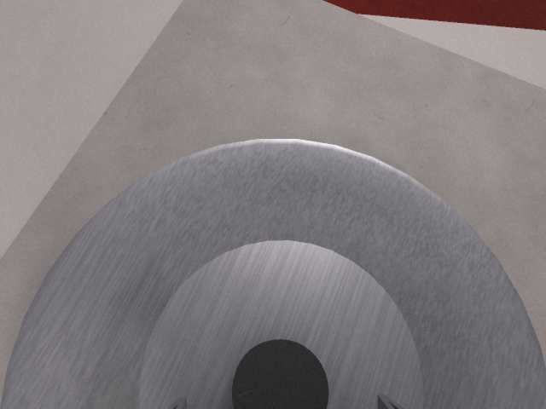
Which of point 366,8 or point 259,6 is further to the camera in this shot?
point 366,8

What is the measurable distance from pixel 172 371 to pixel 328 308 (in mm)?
74

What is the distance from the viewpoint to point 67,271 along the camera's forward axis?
167 millimetres

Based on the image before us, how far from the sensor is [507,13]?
1342mm

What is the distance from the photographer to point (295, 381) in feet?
0.50

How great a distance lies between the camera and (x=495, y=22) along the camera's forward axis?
4.346 ft

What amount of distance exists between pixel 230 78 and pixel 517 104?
6.65 inches

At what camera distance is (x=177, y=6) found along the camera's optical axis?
0.802ft

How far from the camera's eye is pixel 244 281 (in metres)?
0.19

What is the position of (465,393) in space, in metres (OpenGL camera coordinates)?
(0.082, -0.081, -0.171)

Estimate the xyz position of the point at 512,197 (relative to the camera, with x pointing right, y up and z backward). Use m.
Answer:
(0.129, 0.004, -0.215)

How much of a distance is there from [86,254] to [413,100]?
7.50 inches

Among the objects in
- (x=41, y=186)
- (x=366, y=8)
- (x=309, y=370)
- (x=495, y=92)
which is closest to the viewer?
(x=309, y=370)

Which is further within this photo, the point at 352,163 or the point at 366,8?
the point at 366,8

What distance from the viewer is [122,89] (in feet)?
0.72

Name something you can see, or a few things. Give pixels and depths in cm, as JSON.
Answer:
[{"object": "plate", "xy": [273, 274], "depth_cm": 18.8}, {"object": "cylinder", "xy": [280, 378], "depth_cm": 15.3}]

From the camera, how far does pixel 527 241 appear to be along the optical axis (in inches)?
8.17

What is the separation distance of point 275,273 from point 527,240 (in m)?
0.13
